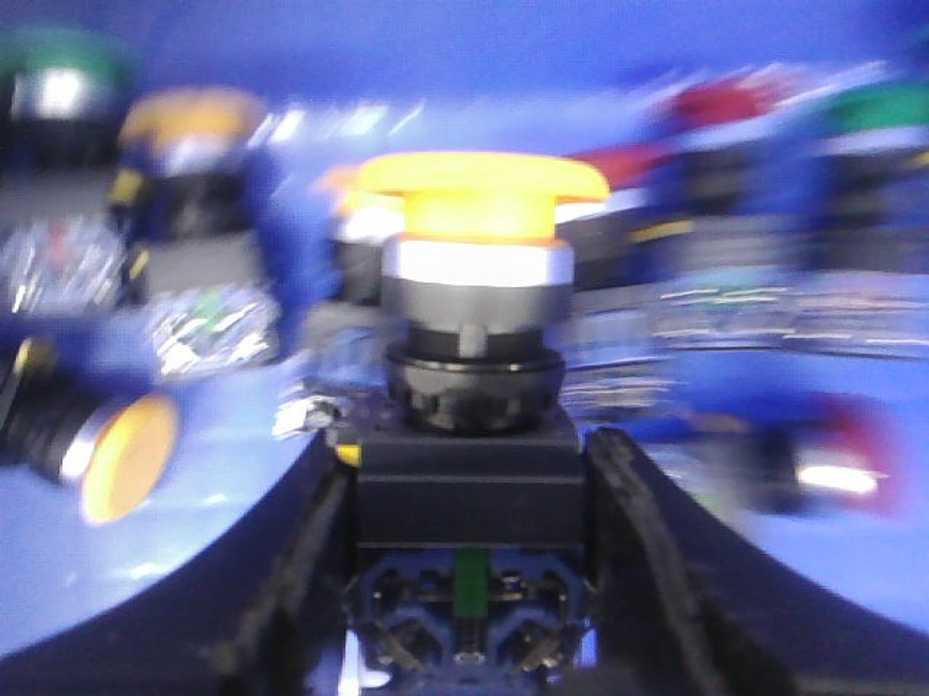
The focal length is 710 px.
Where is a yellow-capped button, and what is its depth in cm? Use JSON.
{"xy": [462, 196], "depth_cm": 10.0}
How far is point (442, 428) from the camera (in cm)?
10.6
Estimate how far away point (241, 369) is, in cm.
21.2
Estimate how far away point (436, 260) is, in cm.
10.0
